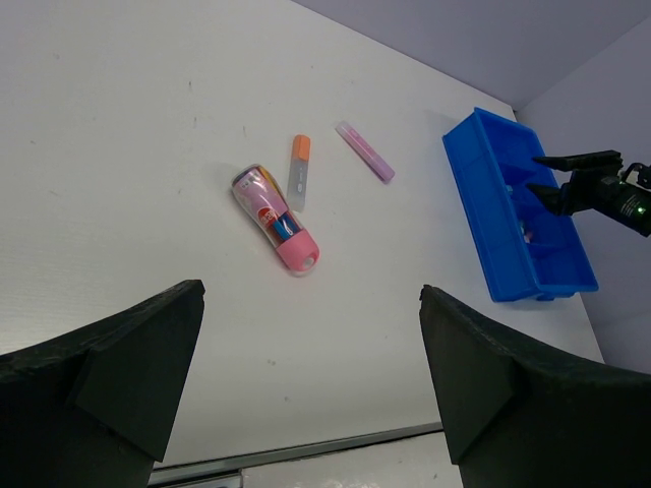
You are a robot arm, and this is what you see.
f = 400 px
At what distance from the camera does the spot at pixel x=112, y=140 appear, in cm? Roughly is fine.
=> It's about 42 cm away.
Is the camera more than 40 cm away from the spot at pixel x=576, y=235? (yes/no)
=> Yes
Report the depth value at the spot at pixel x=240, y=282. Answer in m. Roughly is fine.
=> Close to 0.44 m.
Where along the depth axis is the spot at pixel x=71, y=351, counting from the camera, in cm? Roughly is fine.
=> Looks like 8 cm.
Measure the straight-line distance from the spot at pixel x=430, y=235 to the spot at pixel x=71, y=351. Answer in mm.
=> Straight line: 601 mm.
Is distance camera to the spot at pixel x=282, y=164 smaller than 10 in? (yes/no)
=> No
